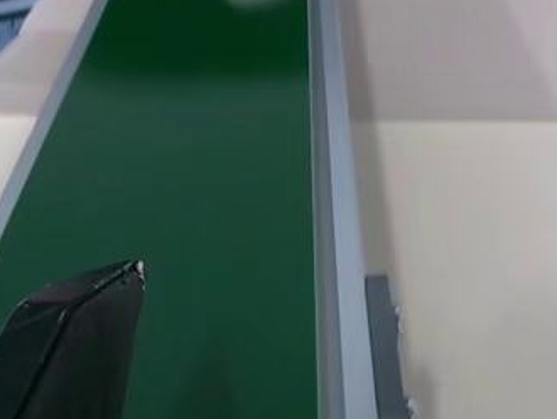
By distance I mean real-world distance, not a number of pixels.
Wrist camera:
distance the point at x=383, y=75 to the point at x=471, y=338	0.148 meters
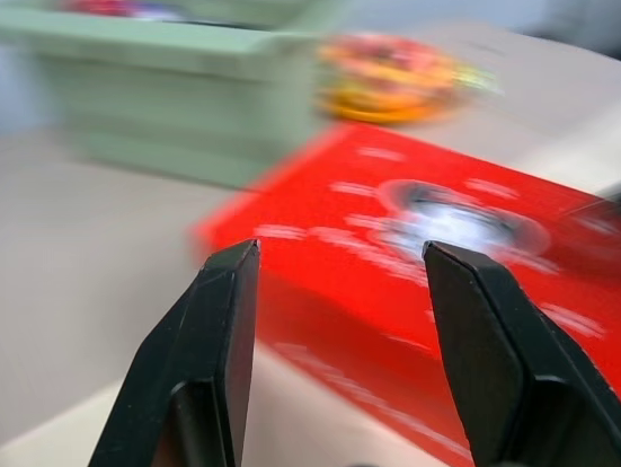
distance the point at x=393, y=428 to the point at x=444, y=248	0.152 meters
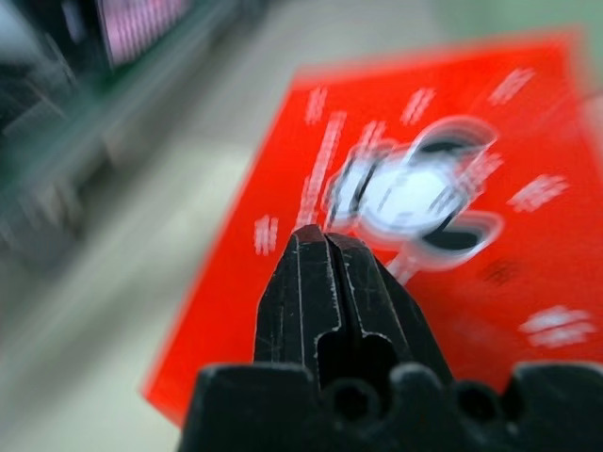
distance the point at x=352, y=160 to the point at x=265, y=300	0.090 meters
